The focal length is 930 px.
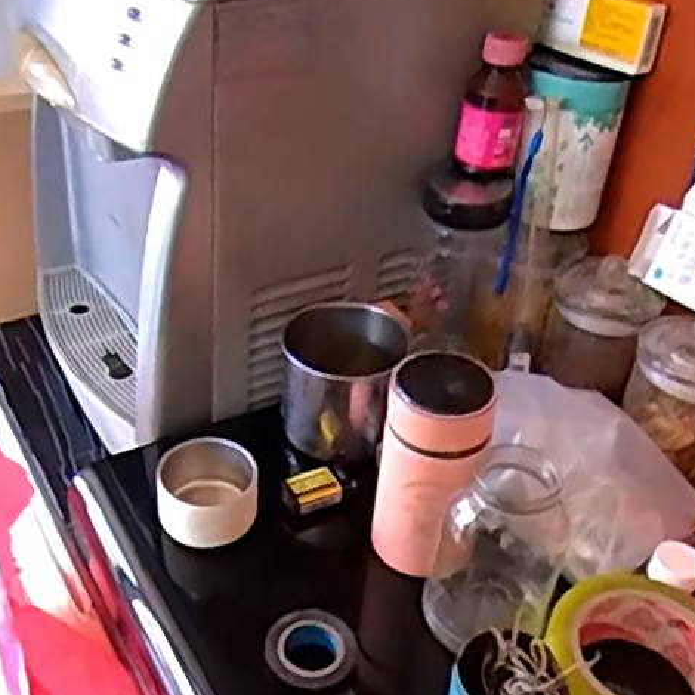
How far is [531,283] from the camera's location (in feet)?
2.292

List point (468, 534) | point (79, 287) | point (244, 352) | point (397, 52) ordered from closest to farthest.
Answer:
1. point (468, 534)
2. point (397, 52)
3. point (244, 352)
4. point (79, 287)

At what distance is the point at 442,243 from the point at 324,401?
157mm

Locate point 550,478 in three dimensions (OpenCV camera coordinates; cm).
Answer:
(11.1, 7.2, 51.9)

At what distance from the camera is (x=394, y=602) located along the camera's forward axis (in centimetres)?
62.7

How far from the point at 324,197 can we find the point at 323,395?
0.142 meters

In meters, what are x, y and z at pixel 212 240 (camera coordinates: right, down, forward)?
(-0.094, -0.074, 0.637)

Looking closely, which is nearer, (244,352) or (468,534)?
(468,534)

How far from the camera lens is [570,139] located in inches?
25.88

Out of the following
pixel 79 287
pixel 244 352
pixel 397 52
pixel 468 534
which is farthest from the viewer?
pixel 79 287

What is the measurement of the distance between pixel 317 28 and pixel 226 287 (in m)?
0.189

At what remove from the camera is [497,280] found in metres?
0.701

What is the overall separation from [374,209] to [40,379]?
40.1cm

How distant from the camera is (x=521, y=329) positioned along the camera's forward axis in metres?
0.707

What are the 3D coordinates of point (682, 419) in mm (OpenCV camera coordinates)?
(228, 49, 653)

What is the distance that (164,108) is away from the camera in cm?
54.8

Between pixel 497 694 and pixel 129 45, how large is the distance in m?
0.433

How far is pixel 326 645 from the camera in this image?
55.6cm

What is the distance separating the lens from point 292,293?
69.9 cm

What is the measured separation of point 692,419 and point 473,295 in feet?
0.585

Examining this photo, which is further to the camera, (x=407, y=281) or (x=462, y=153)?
(x=407, y=281)

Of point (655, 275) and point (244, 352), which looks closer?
point (655, 275)

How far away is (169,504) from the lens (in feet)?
1.949
